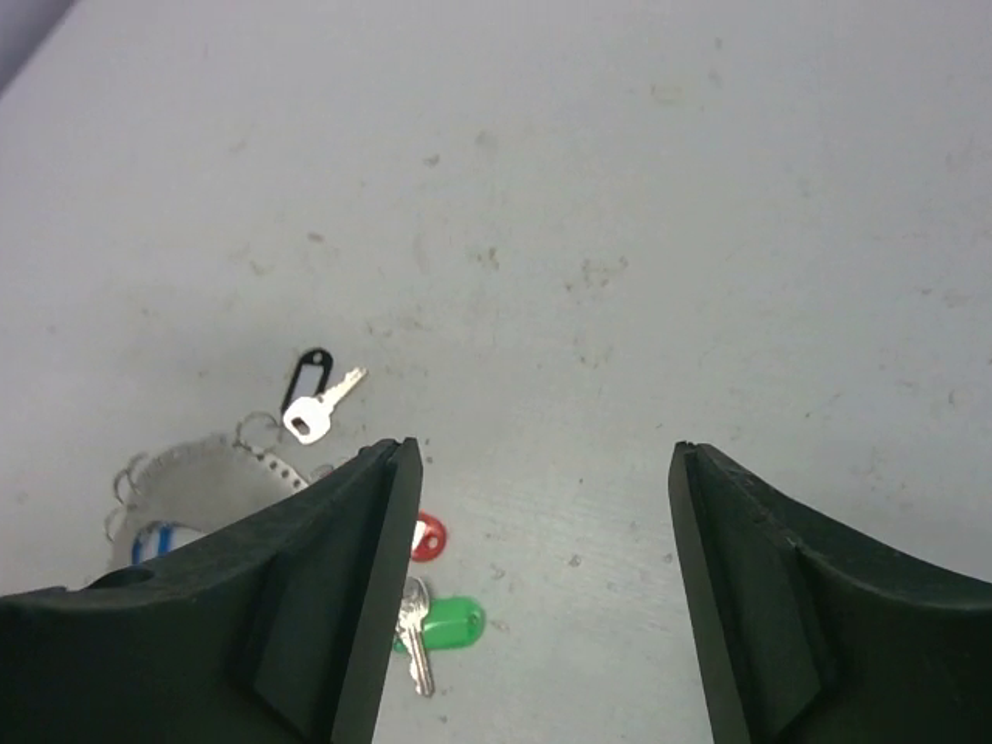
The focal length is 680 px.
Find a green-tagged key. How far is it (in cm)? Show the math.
Location: (453, 620)
Endpoints: (423, 625), (486, 620)
Size in the image = √((486 − 423)² + (625 − 620)²) = 63 px
True size ≈ 3.0 cm
Distance from the camera = focal length × true size / size in the image = 680 × 3.0 / 63 = 32.4 cm
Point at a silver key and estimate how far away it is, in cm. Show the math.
Location: (307, 417)
Endpoints: (293, 434), (359, 368)
Size in the image = √((359 − 293)² + (434 − 368)²) = 93 px
True size ≈ 5.1 cm
Distance from the camera = focal length × true size / size in the image = 680 × 5.1 / 93 = 37.3 cm
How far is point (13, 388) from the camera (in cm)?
43.5
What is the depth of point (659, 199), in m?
0.40
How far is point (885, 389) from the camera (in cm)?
32.1
